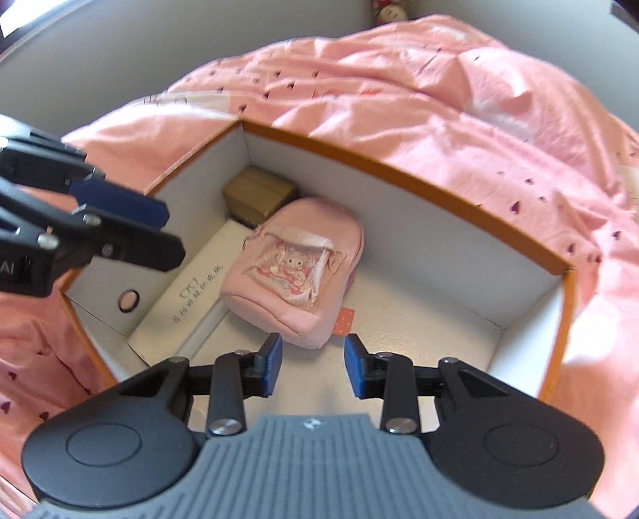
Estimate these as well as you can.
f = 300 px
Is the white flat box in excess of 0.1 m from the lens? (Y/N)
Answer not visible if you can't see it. Y
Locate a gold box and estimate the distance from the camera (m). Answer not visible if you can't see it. <259, 194>, 0.263 m
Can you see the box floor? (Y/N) Y
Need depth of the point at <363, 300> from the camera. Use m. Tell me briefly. 0.265 m.
